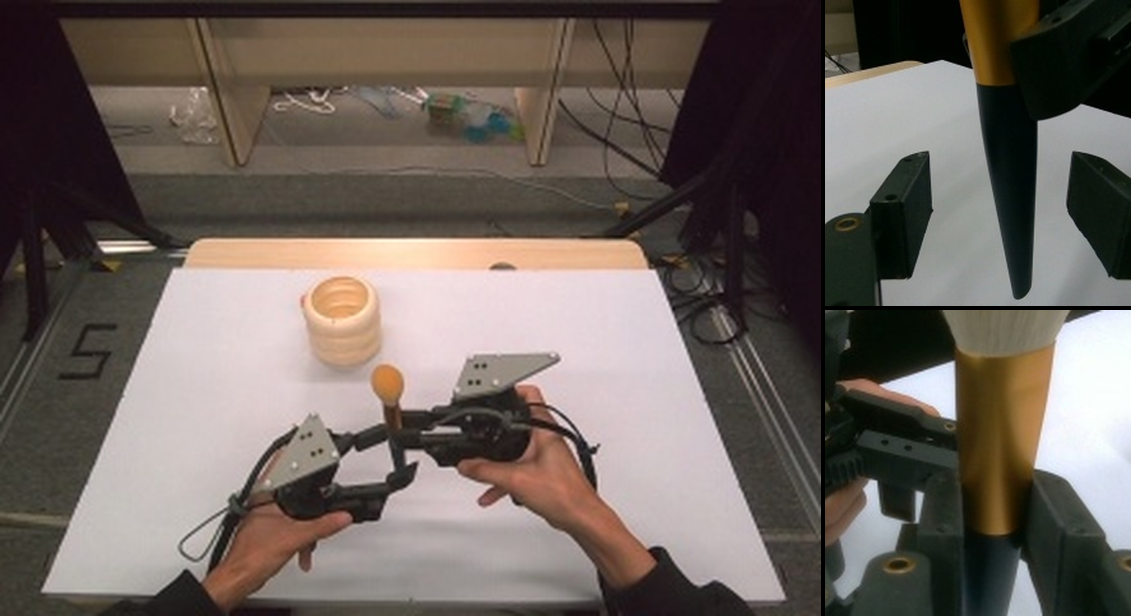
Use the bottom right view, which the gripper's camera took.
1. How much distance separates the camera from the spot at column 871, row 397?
Somewhere near 17.6cm.
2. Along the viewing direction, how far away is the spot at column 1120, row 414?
I'd say 36.1cm.
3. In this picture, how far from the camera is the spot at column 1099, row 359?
Maybe 43.3cm.
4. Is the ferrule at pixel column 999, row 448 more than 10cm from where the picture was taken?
no
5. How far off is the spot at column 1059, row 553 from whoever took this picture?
Close to 7.2cm.
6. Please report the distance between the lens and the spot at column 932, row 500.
Somewhere near 8.0cm.
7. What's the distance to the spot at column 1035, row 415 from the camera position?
Close to 7.7cm.
